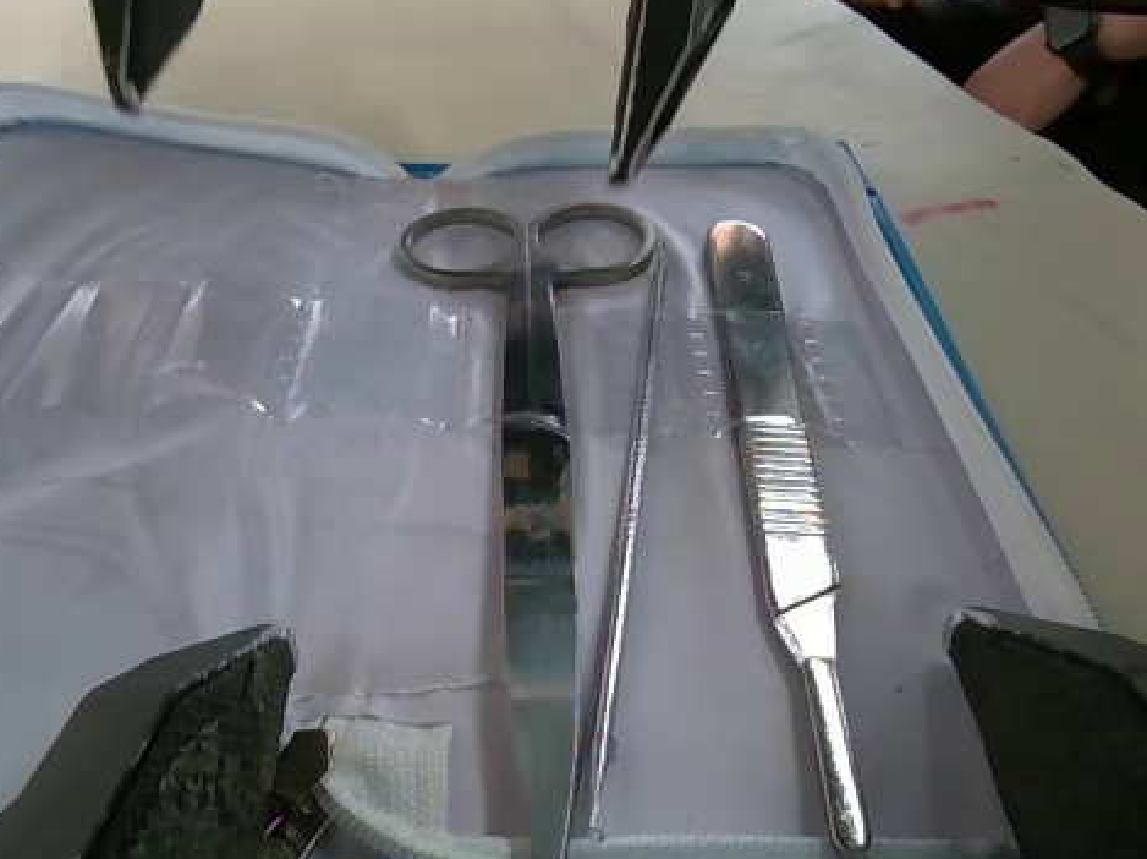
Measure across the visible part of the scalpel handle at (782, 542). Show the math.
Physical size ≈ 1.0 cm
Opposite edges: (754, 549), (828, 533)
Size in the image = √((828 - 754)² + (549 - 533)²) = 76 px
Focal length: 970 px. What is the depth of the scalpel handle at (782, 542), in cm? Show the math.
Distance from the camera = focal length · physical size / size in the image = 970 · 1.0 / 76 = 12.8 cm
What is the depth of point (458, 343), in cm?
15.7
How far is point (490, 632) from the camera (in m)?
0.115
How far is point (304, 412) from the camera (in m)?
0.145
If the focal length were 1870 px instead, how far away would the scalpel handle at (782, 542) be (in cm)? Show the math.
Distance from the camera = focal length · physical size / size in the image = 1870 · 1.0 / 76 = 24.6 cm
